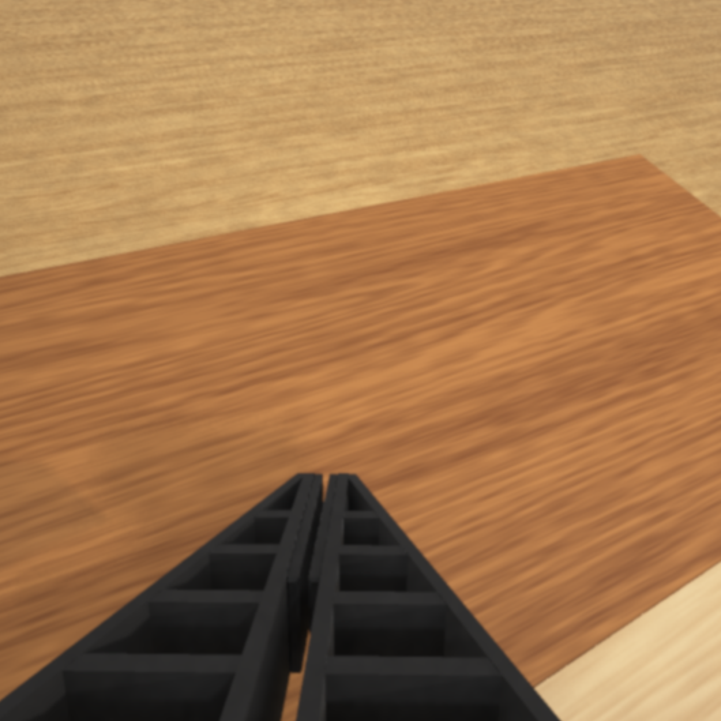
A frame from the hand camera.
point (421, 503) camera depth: 15.1 cm
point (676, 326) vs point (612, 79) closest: point (676, 326)
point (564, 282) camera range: 21.7 cm
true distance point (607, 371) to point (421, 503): 10.0 cm
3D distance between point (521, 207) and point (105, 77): 185.0 cm
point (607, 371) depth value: 18.8 cm
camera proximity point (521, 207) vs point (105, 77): point (521, 207)
